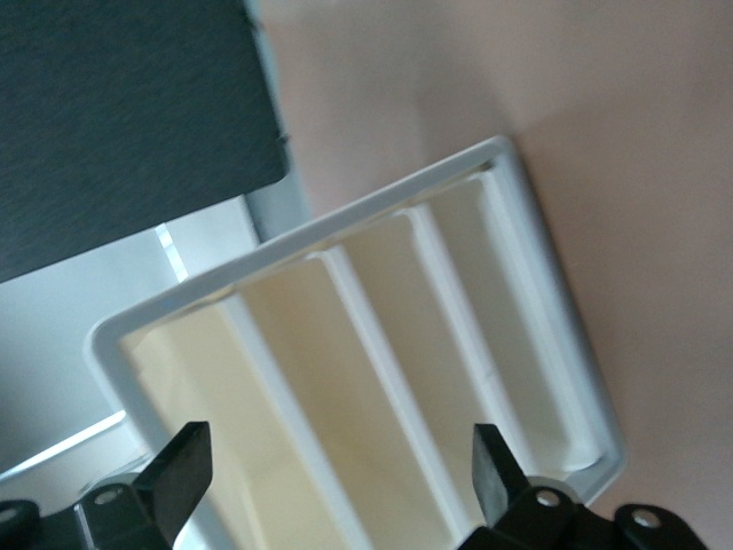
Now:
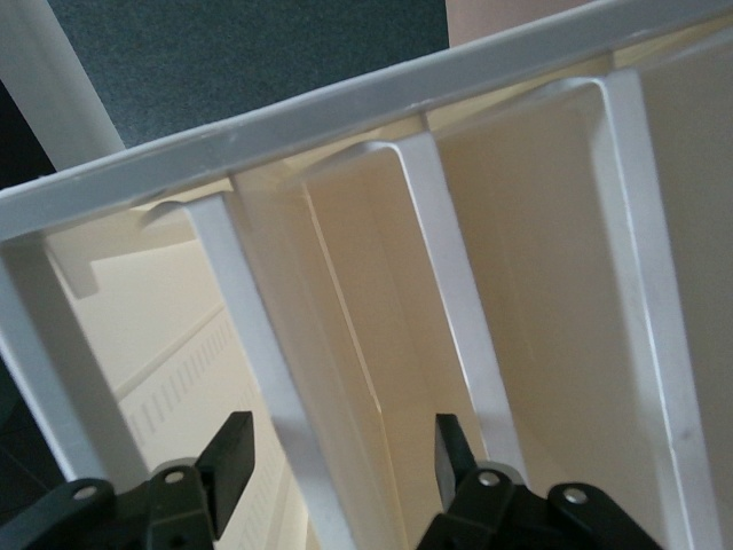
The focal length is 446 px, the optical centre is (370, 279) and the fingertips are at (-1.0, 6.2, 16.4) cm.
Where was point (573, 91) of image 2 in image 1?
[397, 216]
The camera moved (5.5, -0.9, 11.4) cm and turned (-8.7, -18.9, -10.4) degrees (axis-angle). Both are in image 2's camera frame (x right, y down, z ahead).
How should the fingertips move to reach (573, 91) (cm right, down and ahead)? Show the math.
Match in image 1: (397, 216)
Lens distortion: small
Corrected for the turn = (397, 216) rotated by (8.7, 18.9, 10.4) degrees = (576, 157)
Disparity in y = 157 - 91 = 66 px
Pixels from centre = 157 - 279 = -122 px
Depth = (focal length * move down - pixels from centre * move ahead) / disparity = (446 * (-0.9) - (-122) * 11.4) / 66 = (-401.4 - (-1390.8)) / 66 = 989.4 / 66 = 15.0 cm
Right of the camera = (x - centre x) * depth / focal length = (573 - 370) * 15.0 / 446 = 6.8 cm
Down from the camera = (y - centre y) * depth / focal length = (91 - 279) * 15.0 / 446 = -6.3 cm
Offset = (right, down, depth) - fingertips = (6.8, -6.3, 15.0) - (-1.0, 6.2, 16.4) = (7.8, -12.5, -1.4) cm
Between the fingers? no
